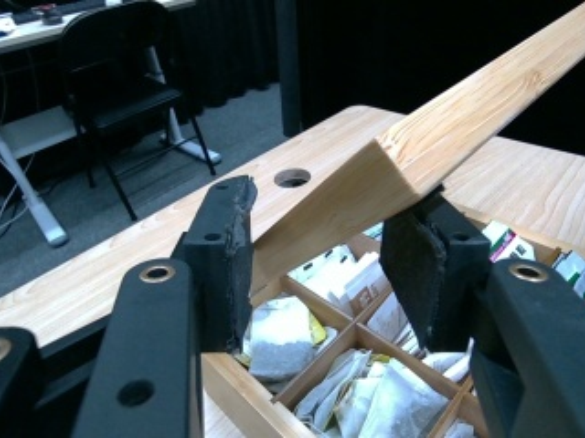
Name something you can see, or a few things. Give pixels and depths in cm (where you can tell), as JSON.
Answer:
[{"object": "folding chair", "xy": [123, 101], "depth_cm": 157.9}, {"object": "plank", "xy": [468, 110]}]

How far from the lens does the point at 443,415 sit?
0.196 m

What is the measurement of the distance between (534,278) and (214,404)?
0.266m

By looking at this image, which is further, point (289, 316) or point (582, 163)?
point (582, 163)

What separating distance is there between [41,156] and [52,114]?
21.8 cm

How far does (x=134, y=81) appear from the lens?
1785 millimetres

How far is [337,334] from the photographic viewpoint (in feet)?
0.777

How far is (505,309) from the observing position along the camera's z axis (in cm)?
6.7

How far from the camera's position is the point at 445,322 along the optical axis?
0.084m

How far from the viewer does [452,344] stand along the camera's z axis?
0.086 metres

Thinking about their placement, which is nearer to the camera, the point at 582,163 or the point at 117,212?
the point at 582,163

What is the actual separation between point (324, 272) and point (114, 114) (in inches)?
56.63

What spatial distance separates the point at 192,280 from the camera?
7.4cm

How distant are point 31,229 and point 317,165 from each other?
1611 millimetres

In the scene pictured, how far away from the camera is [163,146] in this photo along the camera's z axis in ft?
7.224

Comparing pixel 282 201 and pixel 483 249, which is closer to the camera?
pixel 483 249

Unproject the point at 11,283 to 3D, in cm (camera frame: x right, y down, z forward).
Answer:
(-101.0, 23.4, 141.2)

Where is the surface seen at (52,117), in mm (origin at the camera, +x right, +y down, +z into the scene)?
(-1100, -464, 1798)
